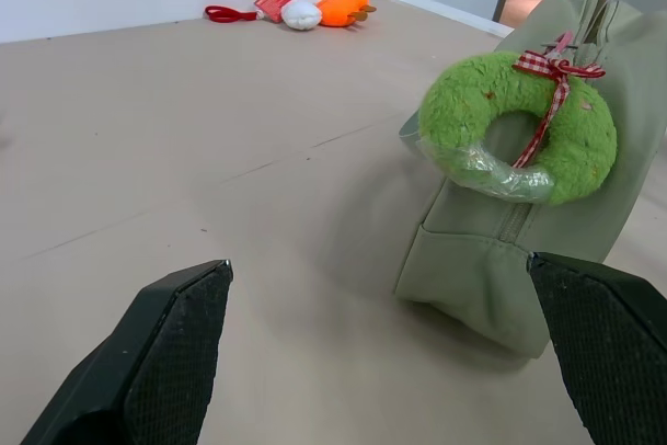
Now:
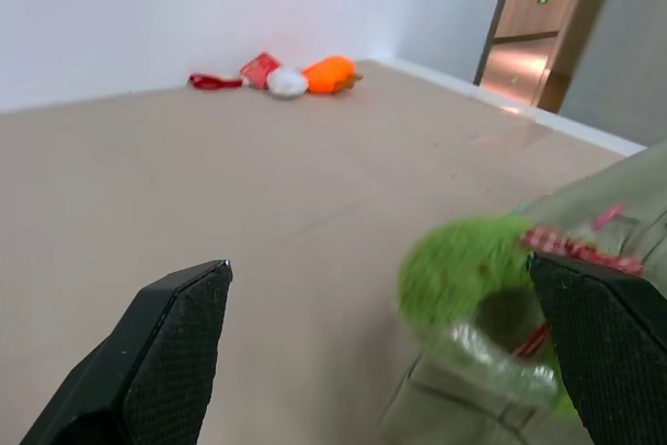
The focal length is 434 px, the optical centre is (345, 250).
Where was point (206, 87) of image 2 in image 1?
[221, 20]
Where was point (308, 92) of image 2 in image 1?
[321, 25]
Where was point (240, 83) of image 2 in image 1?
[254, 16]
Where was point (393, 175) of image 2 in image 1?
[404, 100]
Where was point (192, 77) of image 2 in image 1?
[207, 9]
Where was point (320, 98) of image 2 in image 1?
[333, 30]
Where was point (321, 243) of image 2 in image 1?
[332, 156]
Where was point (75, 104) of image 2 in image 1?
[95, 35]
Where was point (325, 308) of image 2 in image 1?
[336, 207]
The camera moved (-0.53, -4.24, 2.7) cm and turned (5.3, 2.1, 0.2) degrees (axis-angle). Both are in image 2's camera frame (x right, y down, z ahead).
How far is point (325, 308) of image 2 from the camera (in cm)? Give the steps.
In image 1: (336, 207)
Lens distortion: small
Corrected for the turn = (336, 207) rotated by (-5.3, -2.1, -0.2) degrees = (320, 247)
Parallax in y = 247 - 308 = -61 px
Pixels from centre = 247 - 250 = -3 px
Depth = (focal length × move down - pixels from centre × move ahead) / parallax = (434 × (-4.24) - (-3) × 2.7) / (-61) = (-1840.16 - (-8.1)) / (-61) = -1832.06 / (-61) = 30.0 cm
